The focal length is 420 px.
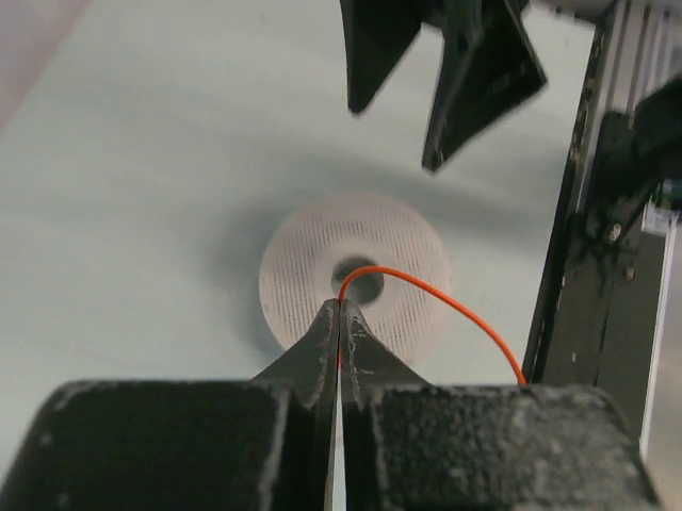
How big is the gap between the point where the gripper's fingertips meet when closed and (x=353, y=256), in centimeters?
28.7

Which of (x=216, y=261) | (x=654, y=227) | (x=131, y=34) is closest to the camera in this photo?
(x=216, y=261)

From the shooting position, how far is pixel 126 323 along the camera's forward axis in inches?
18.37

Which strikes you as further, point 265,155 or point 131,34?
point 131,34

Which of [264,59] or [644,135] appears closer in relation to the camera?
[644,135]

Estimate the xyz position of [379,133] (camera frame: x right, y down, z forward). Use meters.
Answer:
(0.047, -0.166, 0.550)

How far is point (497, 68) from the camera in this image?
8.72 inches

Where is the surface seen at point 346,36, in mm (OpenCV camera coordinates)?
(2, -154, 286)

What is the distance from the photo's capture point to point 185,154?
528 mm

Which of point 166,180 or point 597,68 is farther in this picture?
point 597,68

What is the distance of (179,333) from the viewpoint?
46.7 cm

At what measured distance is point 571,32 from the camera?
61.8 centimetres

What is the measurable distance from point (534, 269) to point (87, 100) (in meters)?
0.614

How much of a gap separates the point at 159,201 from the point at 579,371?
537mm

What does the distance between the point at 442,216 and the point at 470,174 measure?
0.240 ft

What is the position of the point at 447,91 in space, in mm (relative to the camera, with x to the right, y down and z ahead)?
(55, -90, 223)

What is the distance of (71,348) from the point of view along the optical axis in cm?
45.6

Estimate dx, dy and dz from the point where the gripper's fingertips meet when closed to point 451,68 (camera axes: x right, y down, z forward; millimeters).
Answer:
(57, -116, 64)

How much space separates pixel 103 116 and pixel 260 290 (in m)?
0.336

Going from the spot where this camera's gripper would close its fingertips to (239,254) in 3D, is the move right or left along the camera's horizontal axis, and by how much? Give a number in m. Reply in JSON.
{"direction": "left", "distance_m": 0.124}

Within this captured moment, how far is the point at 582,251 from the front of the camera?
20.33 inches

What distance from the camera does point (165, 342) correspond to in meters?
0.463

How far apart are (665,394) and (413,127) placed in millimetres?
440

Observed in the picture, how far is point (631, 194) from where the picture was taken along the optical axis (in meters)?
0.521

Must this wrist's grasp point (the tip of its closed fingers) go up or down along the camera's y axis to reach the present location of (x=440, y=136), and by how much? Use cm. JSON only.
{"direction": "up", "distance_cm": 8.8}

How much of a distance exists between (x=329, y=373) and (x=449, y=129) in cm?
19.4

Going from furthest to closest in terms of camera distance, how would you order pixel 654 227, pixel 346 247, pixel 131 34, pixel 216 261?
pixel 131 34, pixel 654 227, pixel 216 261, pixel 346 247
